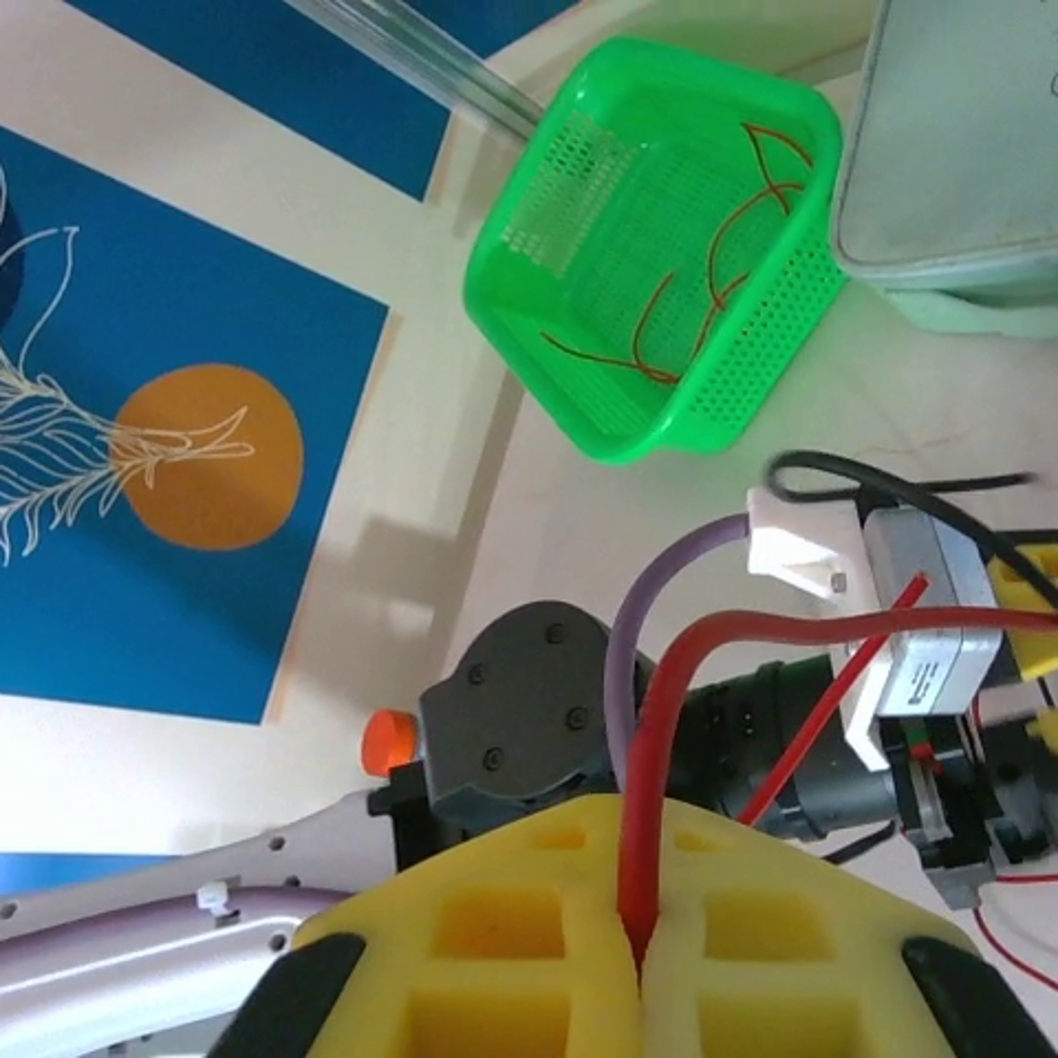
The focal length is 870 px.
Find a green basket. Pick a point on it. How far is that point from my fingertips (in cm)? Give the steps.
Where the fingertips would meet: at (634, 838), depth ≈ 9.4 cm
Green basket: at (638, 197), depth ≈ 78.6 cm
Forward = object depth - fingertip depth = 78.6 - 9.4 = 69.2 cm
Right of the fingertips ≈ 1.3 cm
Down from the fingertips ≈ -33.5 cm
Straight-line distance = √(forward² + right² + down²) = √(69.2² + 1.3² + (-33.5)²) = 76.9 cm
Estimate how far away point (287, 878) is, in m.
0.299
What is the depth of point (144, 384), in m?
0.708
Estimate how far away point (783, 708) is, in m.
0.273
